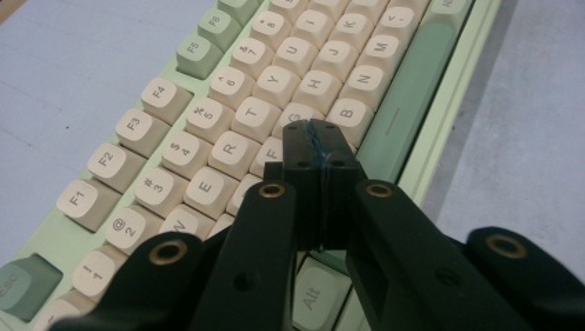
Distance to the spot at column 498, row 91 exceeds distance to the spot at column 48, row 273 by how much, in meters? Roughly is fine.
That's about 0.03 metres.
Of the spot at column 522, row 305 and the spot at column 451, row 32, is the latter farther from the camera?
yes
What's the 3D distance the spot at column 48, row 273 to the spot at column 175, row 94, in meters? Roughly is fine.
0.09 metres
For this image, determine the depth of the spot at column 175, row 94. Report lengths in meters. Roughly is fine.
Close to 0.14 metres.
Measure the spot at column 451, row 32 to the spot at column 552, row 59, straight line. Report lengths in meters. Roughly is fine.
Somewhere around 0.06 metres.
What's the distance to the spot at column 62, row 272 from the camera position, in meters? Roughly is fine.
Its depth is about 0.12 metres.
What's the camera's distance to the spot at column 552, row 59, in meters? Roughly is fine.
0.14 metres from the camera.
